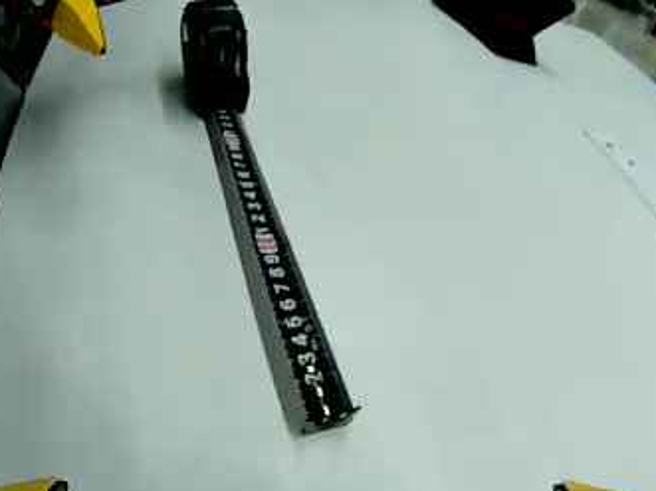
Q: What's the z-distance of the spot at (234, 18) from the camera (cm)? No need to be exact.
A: Somewhere near 29 centimetres.
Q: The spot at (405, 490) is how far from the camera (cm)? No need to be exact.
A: Depth: 16 centimetres.
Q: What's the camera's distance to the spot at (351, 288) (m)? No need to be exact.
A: It's roughly 0.22 metres from the lens.
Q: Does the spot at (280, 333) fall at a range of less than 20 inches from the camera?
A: yes
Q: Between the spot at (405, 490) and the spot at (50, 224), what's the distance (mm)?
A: Estimated: 249 millimetres.
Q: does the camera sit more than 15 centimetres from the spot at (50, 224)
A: yes
